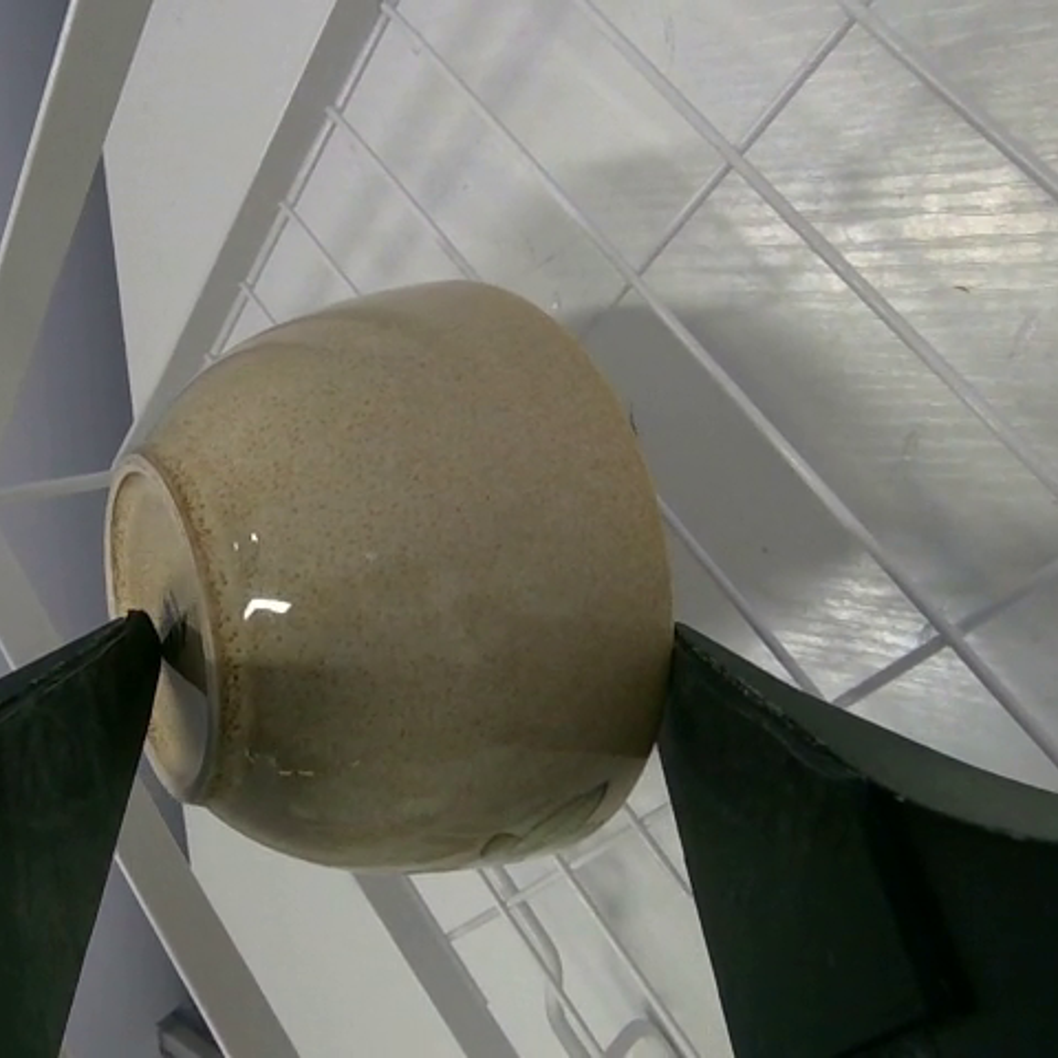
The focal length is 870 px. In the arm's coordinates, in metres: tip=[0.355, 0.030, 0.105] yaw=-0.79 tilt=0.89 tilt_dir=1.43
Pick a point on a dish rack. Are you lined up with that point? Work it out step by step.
Dish rack: at (829, 232)
Where the gripper would land if lowered straight down: (399, 637)
Gap right in the image: about 0.040 m
Gap up in the image: about 0.074 m
Image right, in the arm's axes = (cos(yaw), sin(yaw)) = (cos(-0.79), sin(-0.79)) = (0.704, -0.710)
Image up, in the arm's axes = (-sin(yaw), cos(yaw)) = (0.710, 0.704)
Move = gap right * image right + gap up * image up = 0.040 * (0.704, -0.710) + 0.074 * (0.710, 0.704) = (0.081, 0.024) m
Target = tip + move = (0.355, 0.030) + (0.081, 0.024) = (0.436, 0.054) m
Length of the move = sqrt(0.081^2 + 0.024^2) = 0.084 m
Lined up (within 0.02 m)? 0.084 >= 0.02, so no
